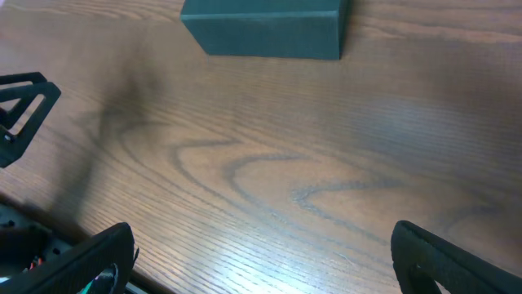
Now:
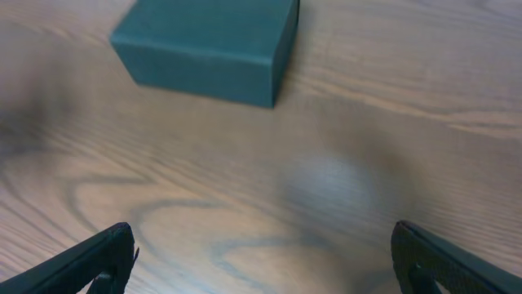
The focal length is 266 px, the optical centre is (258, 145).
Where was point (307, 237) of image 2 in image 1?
[385, 180]
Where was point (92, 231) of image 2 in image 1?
[198, 185]
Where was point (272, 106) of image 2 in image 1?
[340, 56]
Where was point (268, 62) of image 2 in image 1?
[334, 11]
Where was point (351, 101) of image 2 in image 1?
[426, 38]
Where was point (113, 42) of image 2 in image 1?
[183, 19]
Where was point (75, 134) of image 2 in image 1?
[166, 107]
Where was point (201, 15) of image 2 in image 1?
out of view
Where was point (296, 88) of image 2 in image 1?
[363, 32]
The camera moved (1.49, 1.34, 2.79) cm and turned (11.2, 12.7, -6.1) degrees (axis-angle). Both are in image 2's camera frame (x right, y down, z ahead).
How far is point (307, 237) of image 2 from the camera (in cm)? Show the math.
Same point in image 1: (385, 180)
Lens distortion: small
With the camera's turn undone = (385, 180) rotated by (-11.2, -12.7, 6.1) degrees = (316, 240)
Disparity in x = 316 − 307 = 9 px, too small to triangulate
Depth ≈ 26.3 cm
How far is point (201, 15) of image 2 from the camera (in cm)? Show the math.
Same point in image 1: out of view, so can't triangulate
Depth ≈ 31.6 cm
